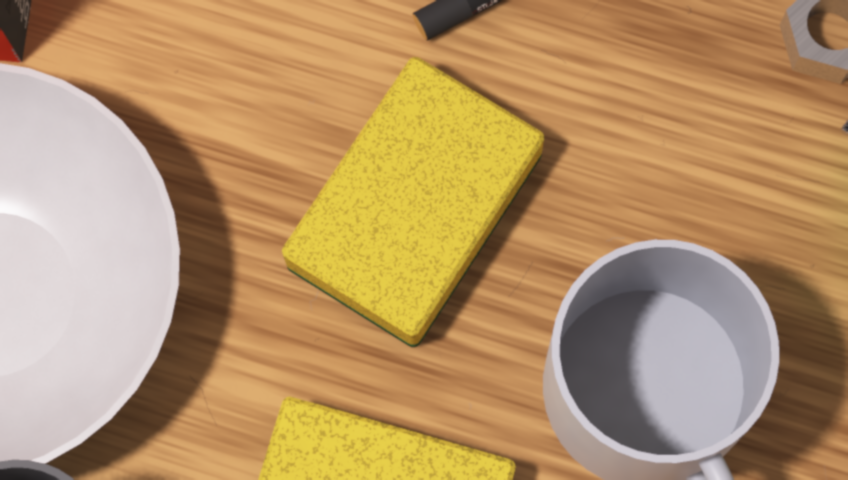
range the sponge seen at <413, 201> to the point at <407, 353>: 6.8 cm
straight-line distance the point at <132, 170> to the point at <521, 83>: 18.0 cm
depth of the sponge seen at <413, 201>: 90.3 cm
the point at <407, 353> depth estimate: 91.8 cm
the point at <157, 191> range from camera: 88.1 cm
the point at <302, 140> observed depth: 94.2 cm
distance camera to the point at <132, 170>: 89.7 cm
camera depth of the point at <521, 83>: 94.7 cm
